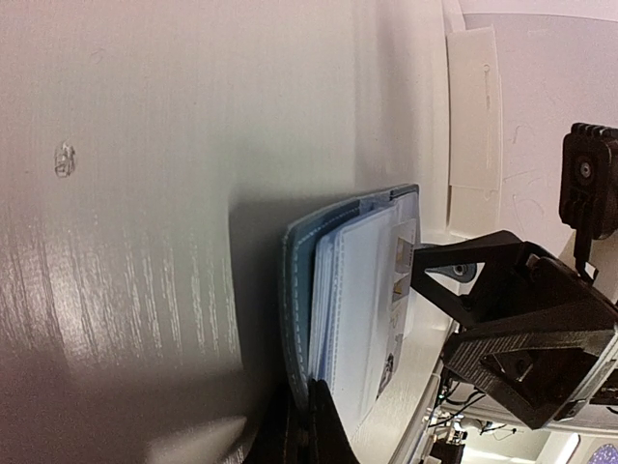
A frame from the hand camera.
- Judge whether point <244, 229> lies more than 15 centimetres away from the camera. (Y/N)
- N
- Depth reading at point <254, 212> in cm?
- 7.8 centimetres
- Find the distance between point <31, 151> and the camera. (in cm)
- 3.5 centimetres
- I'd like the distance from the camera to point <425, 373>. (in cm)
- 41.0 centimetres
- distance camera point <148, 97>
(in cm)
- 5.0 centimetres
- Tell me the distance between the camera and point <390, 303>. (in cm)
- 13.3 centimetres
- Depth to point <124, 451>, please. (in cm)
- 4.9 centimetres
